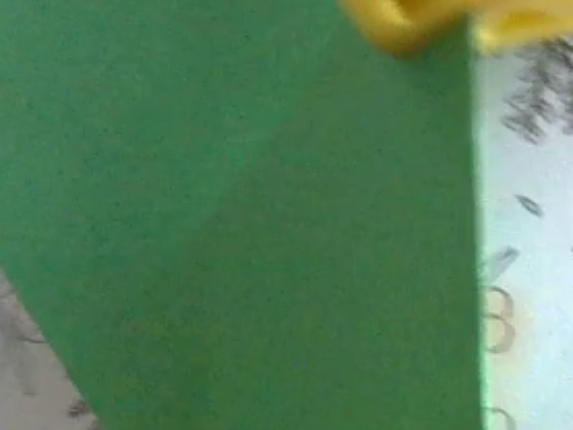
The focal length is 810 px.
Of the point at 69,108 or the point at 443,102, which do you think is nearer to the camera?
the point at 443,102

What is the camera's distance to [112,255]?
125 mm

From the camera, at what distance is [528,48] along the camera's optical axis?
4.50 inches

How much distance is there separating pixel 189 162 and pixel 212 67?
14 mm

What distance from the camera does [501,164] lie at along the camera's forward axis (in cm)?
11.2

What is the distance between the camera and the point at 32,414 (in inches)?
5.09

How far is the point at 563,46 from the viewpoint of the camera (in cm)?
11.3

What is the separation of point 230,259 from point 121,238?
21 mm

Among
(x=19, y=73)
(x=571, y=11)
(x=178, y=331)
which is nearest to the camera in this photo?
(x=571, y=11)

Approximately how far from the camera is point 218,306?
0.11 metres

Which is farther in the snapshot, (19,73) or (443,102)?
(19,73)

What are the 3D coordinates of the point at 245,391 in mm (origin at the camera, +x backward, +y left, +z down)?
(-108, 5, 23)

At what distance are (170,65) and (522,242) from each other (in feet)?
0.19

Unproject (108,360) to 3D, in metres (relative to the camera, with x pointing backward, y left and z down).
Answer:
(-0.125, 0.026, 0.022)

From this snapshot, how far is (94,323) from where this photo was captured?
127 millimetres

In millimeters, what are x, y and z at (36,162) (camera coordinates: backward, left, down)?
(-135, 38, -8)

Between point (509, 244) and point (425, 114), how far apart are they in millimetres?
33

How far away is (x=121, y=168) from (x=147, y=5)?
0.03m

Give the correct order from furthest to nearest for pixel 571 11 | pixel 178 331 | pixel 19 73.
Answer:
1. pixel 19 73
2. pixel 178 331
3. pixel 571 11

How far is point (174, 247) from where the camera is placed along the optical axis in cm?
11.9

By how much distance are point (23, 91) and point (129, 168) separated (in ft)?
0.08

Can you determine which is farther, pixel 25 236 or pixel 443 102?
pixel 25 236

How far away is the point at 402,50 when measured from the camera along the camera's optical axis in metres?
0.08
